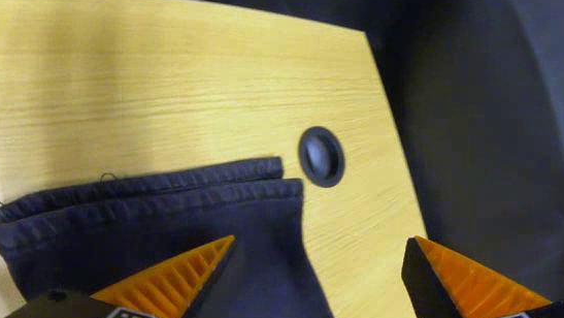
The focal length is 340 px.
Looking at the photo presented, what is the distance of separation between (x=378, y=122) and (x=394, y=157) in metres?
0.049

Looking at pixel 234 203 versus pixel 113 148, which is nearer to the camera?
pixel 113 148

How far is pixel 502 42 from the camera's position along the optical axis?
25.2 cm

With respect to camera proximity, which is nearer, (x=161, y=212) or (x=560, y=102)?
(x=161, y=212)

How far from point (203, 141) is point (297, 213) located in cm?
8.8

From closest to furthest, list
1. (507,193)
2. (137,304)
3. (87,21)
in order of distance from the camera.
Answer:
(137,304), (87,21), (507,193)

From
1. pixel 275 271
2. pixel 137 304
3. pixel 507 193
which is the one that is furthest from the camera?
pixel 507 193

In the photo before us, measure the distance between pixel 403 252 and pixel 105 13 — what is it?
1.179 feet

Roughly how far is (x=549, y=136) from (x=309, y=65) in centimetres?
24.6

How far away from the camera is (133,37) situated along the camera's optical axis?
177mm

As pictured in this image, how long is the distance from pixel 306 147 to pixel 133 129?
13.5 cm

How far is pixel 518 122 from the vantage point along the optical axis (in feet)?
0.855

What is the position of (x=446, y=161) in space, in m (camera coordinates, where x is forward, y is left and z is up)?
(0.332, -0.181, -0.007)

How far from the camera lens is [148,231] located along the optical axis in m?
0.160

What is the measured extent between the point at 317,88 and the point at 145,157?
172mm

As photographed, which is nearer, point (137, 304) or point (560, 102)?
point (137, 304)

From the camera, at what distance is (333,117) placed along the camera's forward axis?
11.57 inches

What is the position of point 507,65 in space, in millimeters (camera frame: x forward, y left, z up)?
(255, -219, 99)

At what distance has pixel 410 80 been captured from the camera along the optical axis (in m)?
0.346

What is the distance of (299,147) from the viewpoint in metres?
0.253

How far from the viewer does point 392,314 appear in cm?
28.9

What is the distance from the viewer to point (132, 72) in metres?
0.175

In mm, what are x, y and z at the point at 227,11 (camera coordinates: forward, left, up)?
(230, 46, 127)
